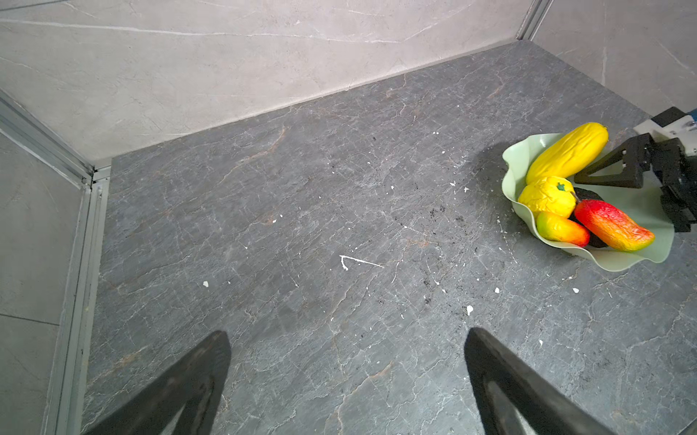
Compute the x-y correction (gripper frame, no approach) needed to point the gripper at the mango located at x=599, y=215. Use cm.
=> right: 34.6cm, down: 7.0cm
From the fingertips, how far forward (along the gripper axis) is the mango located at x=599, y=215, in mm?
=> 228mm
